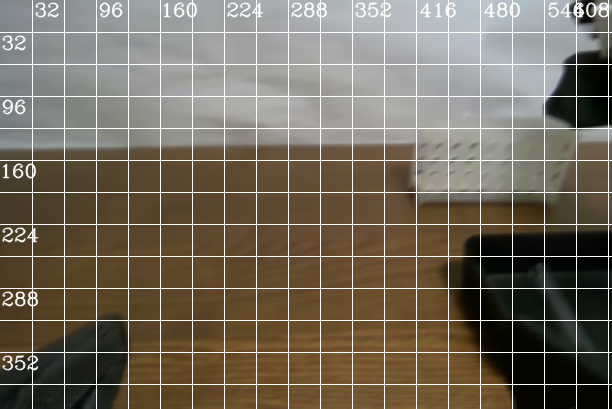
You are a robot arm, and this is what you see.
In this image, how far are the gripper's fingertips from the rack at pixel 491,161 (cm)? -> 42.7 cm.
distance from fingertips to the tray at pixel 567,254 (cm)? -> 35.6 cm.
